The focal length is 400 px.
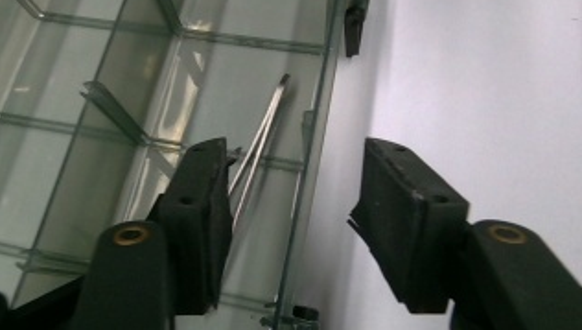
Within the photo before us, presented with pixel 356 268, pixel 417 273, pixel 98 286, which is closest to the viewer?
pixel 98 286

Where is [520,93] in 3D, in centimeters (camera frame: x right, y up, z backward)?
(8.3, 2.6, -15.0)

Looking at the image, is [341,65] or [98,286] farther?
[341,65]

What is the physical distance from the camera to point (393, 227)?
8.7cm

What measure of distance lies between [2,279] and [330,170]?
0.121 meters

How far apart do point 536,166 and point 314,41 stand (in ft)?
0.300

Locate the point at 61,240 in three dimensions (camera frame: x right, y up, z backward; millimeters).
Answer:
(-63, -21, -106)

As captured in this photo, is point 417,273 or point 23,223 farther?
point 23,223

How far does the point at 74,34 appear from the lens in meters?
0.163

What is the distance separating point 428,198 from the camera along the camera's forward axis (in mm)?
76

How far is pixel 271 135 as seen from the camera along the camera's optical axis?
147 mm

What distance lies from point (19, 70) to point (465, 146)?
6.93 inches

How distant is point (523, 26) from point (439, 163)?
0.067 metres

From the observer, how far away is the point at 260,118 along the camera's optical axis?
5.86 inches

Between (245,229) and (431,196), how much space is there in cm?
7.5

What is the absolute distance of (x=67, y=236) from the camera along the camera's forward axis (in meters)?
0.108

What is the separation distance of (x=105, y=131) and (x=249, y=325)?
76mm

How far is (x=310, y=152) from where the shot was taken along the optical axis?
91 millimetres

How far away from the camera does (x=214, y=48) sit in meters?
0.159

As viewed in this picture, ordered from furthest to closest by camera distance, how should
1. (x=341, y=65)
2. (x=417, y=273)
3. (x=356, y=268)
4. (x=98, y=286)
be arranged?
(x=341, y=65) → (x=356, y=268) → (x=417, y=273) → (x=98, y=286)

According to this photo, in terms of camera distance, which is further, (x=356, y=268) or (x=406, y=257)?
(x=356, y=268)

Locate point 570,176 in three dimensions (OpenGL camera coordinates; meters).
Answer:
(0.094, -0.004, -0.139)

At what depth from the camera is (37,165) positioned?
14.5cm
